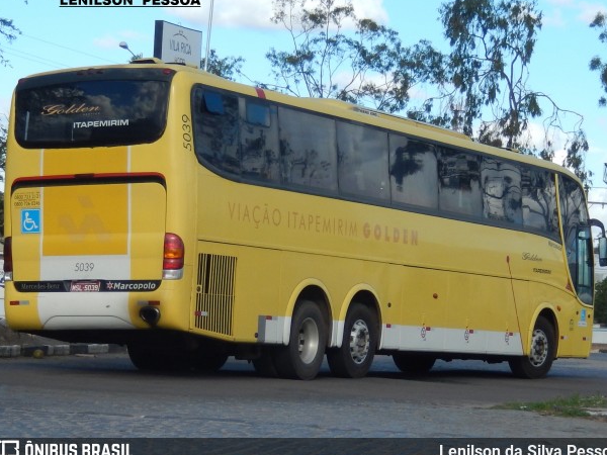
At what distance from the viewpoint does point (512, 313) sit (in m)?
21.2

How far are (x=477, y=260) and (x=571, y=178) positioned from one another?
383 centimetres

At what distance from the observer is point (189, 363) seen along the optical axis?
1872 centimetres

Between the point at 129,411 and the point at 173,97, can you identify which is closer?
the point at 129,411

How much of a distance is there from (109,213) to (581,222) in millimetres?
10976

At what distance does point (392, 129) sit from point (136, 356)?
4.89 m

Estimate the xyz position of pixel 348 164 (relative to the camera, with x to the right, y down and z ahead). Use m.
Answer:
(0.61, -0.86, 17.59)

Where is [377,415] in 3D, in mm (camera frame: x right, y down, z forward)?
(670, 1692, 11625)

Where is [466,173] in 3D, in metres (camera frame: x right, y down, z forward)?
(2.55, -0.84, 20.12)

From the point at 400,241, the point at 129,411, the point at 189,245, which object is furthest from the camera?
the point at 400,241

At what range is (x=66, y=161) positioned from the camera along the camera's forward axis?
1546cm

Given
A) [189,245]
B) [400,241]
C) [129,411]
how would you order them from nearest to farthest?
[129,411], [189,245], [400,241]

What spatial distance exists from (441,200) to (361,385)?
13.6 feet

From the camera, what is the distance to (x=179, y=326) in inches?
577

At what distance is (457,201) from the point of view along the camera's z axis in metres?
19.9

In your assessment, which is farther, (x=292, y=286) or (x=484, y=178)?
(x=484, y=178)

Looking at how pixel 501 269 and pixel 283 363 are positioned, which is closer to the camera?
pixel 283 363

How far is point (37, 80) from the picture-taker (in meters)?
15.9

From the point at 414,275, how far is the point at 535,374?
13.6ft

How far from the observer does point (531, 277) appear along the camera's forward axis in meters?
21.8

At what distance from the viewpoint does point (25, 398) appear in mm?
11781

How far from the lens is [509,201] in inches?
837

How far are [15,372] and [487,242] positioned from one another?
26.7 ft
